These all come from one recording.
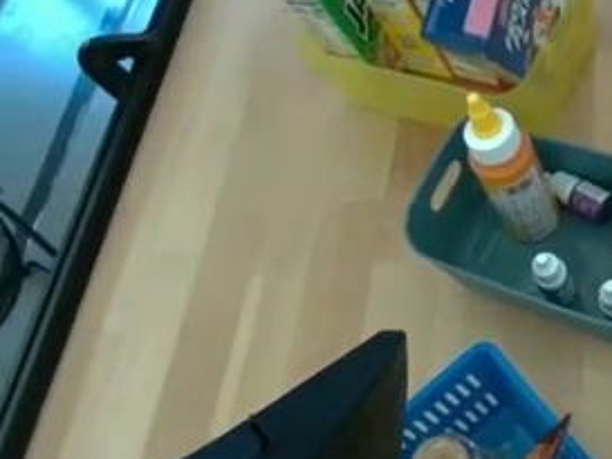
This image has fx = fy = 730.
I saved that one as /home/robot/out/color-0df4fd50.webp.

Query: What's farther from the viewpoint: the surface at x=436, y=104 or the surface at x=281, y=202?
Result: surface at x=281, y=202
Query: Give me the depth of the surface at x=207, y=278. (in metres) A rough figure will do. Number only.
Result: 0.55
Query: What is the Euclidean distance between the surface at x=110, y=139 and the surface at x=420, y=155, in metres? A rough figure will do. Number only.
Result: 0.28
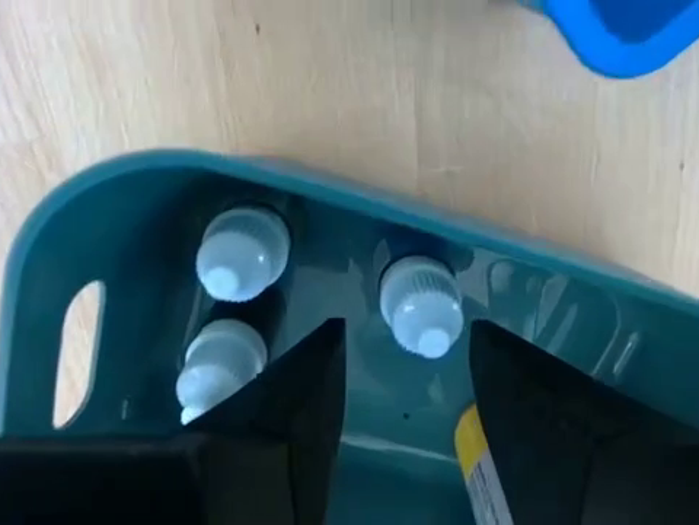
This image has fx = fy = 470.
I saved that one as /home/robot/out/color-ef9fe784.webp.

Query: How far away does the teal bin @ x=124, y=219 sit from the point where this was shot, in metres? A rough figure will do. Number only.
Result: 0.09
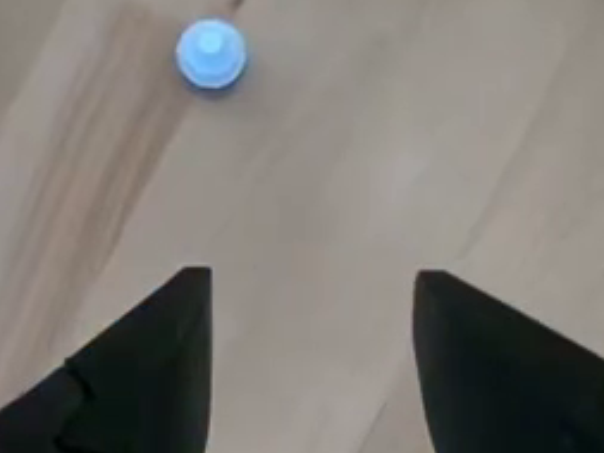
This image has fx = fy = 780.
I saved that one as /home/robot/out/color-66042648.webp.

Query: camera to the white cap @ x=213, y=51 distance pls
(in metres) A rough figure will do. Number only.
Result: 0.19
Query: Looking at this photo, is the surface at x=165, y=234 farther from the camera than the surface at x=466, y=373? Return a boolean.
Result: True
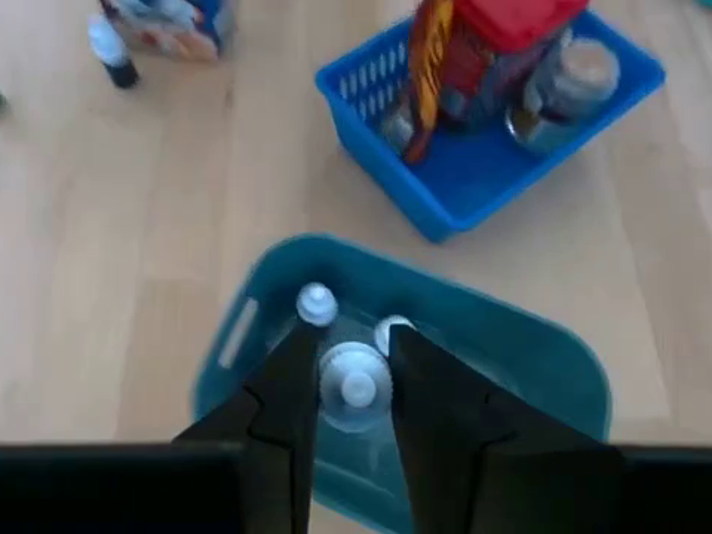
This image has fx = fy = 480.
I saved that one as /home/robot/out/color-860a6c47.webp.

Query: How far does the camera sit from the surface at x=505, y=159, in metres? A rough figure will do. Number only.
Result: 0.31
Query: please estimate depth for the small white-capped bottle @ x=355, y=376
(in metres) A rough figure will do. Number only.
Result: 0.09
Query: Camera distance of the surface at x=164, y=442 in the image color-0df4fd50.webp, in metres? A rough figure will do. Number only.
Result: 0.50
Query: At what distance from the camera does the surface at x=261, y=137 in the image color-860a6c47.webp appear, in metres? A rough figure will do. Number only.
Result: 0.30
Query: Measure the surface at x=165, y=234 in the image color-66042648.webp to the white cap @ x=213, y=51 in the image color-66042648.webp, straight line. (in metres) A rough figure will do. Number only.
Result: 0.07
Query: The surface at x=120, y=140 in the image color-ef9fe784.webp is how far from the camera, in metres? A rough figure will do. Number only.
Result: 0.13
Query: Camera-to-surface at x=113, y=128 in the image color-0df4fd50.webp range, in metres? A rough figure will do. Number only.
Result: 0.66
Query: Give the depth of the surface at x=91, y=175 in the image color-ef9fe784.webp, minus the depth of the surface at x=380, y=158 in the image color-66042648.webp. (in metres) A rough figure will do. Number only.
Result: -0.17
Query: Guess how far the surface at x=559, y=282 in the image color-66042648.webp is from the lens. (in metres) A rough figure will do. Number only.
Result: 0.24
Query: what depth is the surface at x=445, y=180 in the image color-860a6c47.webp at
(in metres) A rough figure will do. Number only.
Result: 0.30
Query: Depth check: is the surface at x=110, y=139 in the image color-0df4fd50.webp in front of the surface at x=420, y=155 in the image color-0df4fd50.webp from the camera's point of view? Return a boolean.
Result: False
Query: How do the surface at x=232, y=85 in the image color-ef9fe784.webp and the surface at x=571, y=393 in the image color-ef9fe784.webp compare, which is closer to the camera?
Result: surface at x=571, y=393 in the image color-ef9fe784.webp
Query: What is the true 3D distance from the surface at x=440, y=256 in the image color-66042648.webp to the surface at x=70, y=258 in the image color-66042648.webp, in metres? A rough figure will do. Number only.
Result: 0.11
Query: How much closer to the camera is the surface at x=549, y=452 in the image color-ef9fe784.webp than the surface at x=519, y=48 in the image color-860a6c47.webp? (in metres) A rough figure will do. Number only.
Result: 0.17
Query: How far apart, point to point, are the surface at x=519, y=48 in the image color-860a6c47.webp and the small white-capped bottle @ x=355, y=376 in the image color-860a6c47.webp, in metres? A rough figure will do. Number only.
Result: 0.21
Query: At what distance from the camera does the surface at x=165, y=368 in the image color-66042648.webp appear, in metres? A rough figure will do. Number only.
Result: 0.07
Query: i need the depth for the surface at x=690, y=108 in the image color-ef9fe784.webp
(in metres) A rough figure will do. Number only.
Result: 0.12
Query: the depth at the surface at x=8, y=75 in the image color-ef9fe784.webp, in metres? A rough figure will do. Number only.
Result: 0.12
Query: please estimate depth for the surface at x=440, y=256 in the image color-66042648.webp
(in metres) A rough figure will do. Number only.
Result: 0.24
